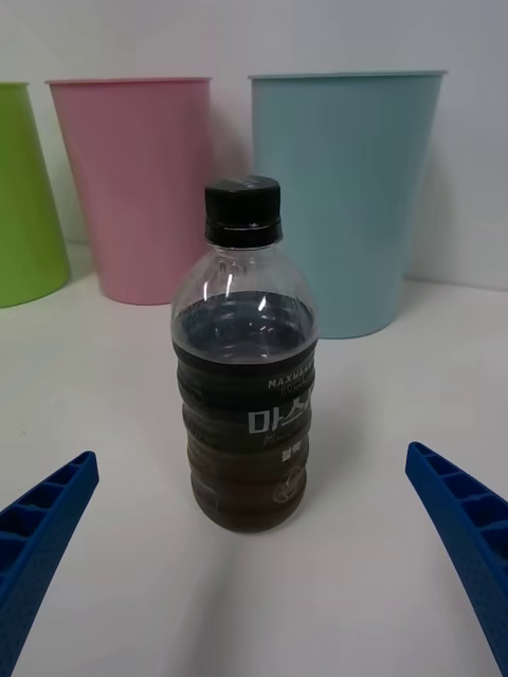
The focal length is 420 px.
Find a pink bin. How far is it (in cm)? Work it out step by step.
Location: (140, 170)
Endpoints: (129, 79), (133, 302)
Apparent span = sqrt((133 - 129)**2 + (302 - 79)**2) = 223 px
Actual span ~ 21.8 cm
Depth = focal length * actual span / apparent span = 420 * 21.8 / 223 = 41.1 cm
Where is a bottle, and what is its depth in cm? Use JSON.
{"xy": [243, 334], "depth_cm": 16.7}
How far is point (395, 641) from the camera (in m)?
0.18
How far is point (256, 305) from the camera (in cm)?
16.7
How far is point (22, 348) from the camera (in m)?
0.40
